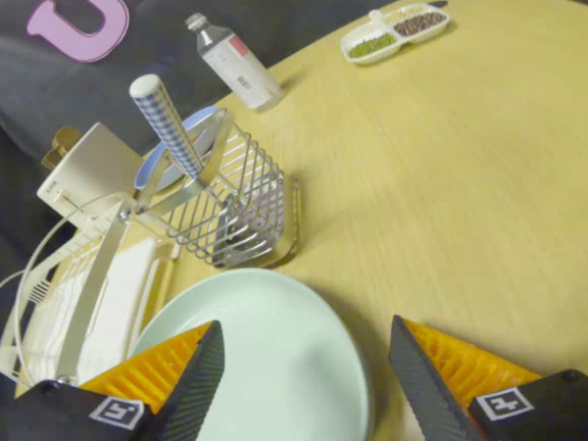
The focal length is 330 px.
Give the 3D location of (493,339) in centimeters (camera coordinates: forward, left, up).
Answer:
(12.8, -9.2, -6.6)

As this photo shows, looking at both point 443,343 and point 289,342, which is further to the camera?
point 289,342

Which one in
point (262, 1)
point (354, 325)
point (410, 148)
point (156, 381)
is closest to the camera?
point (156, 381)

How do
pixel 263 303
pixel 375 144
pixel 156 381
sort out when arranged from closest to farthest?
pixel 156 381 → pixel 263 303 → pixel 375 144

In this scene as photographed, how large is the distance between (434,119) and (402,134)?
0.030 m

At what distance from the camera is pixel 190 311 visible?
23.8cm

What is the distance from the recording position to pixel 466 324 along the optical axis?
0.141 meters

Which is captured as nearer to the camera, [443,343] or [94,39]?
[443,343]

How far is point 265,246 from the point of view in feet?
0.763

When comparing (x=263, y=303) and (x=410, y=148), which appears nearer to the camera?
(x=263, y=303)

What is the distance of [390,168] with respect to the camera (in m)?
0.239

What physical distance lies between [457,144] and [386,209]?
0.077 meters

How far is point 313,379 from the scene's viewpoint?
0.157 metres

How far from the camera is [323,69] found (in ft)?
1.444

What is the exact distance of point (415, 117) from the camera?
0.258m

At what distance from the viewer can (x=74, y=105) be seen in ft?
2.555

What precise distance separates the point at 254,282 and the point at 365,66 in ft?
1.083

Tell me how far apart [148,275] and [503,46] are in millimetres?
445

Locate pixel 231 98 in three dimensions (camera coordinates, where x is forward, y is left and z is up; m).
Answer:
(0.618, 0.128, 0.277)

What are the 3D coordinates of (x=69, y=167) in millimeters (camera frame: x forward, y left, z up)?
(479, 390, 96)

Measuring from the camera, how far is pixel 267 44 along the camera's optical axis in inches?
26.80

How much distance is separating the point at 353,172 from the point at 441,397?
21.2cm

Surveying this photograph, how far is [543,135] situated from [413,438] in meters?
0.219
